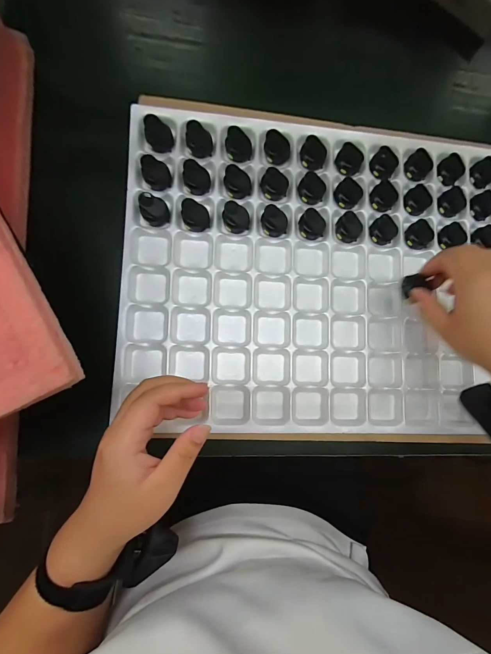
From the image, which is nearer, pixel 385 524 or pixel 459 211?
pixel 459 211

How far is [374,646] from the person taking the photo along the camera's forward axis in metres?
0.17

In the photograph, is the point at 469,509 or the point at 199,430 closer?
the point at 199,430

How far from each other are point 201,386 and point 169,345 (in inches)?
3.91

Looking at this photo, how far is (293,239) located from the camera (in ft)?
1.20

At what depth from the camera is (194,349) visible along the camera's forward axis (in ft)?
1.11

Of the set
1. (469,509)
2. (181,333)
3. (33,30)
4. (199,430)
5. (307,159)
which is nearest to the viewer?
(199,430)

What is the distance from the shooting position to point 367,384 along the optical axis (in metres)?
0.33

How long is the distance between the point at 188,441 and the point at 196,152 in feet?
1.07

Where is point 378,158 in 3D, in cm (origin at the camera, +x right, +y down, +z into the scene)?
(16.3, -19.7, 38.6)

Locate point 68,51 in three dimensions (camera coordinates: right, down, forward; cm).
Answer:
(-43.8, -68.0, 93.0)

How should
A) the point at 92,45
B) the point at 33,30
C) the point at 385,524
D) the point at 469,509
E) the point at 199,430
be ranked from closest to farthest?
1. the point at 199,430
2. the point at 469,509
3. the point at 385,524
4. the point at 33,30
5. the point at 92,45

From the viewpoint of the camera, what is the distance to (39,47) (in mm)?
865

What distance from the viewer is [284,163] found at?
386 millimetres

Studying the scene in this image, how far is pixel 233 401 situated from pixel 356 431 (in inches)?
5.57

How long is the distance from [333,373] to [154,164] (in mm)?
302

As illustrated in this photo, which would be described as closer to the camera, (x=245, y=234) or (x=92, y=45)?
(x=245, y=234)

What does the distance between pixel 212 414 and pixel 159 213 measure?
8.82 inches

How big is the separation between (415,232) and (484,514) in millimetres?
515

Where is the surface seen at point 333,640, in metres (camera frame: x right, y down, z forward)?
(0.062, 0.220, 0.181)

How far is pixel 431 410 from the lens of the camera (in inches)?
13.09

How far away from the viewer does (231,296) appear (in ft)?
1.20

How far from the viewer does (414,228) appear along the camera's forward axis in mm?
371
